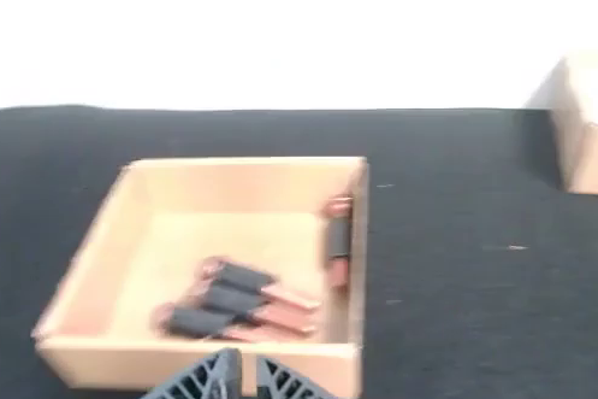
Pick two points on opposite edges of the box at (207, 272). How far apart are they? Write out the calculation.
Actual size ~ 16.6 cm
Edges: (69, 266), (364, 279)
Size in the image = sqrt((364 - 69)**2 + (279 - 266)**2) = 295 px
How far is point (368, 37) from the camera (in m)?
0.435
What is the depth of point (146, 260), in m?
0.361
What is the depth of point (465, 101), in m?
0.458
